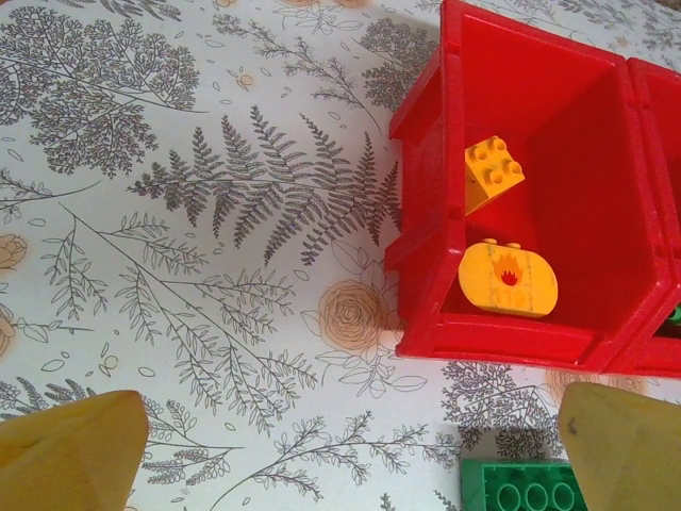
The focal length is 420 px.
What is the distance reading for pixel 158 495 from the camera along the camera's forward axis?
183 millimetres

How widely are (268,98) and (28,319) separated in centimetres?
17.7

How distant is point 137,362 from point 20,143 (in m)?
0.13

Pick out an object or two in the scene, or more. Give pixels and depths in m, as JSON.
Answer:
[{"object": "green brick", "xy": [521, 488], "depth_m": 0.208}]

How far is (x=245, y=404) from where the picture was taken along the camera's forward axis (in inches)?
8.03

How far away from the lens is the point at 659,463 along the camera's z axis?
0.213ft

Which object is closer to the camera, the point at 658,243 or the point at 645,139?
the point at 658,243

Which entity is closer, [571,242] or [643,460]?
[643,460]

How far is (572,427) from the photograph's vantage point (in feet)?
0.29

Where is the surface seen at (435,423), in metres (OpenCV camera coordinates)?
(0.050, 0.091, 0.226)

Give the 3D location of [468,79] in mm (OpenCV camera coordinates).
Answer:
(76, -107, 250)

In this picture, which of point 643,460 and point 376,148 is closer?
point 643,460

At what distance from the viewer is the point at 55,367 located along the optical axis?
0.614 feet

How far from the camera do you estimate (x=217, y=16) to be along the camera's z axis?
0.884 ft

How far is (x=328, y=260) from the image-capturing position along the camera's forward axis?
238mm

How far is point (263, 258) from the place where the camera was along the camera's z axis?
22.9 centimetres

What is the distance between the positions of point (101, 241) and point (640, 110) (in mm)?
299

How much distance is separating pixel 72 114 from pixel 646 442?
0.902 ft
